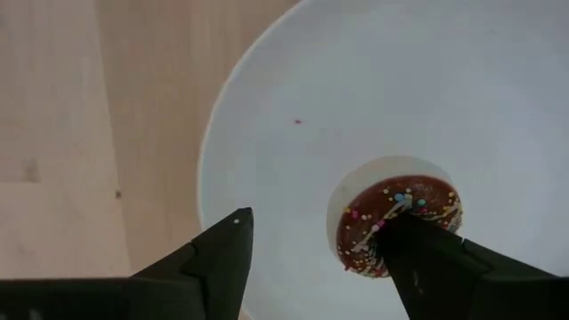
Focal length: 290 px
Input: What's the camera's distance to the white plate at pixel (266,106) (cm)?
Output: 13.4 cm.
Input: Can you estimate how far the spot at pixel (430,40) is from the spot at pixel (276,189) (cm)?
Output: 9.5 cm.
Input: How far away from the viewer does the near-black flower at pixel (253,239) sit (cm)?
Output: Can't see any near-black flower.
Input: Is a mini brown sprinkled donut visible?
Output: Yes.
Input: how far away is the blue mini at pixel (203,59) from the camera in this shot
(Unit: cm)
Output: Not visible.
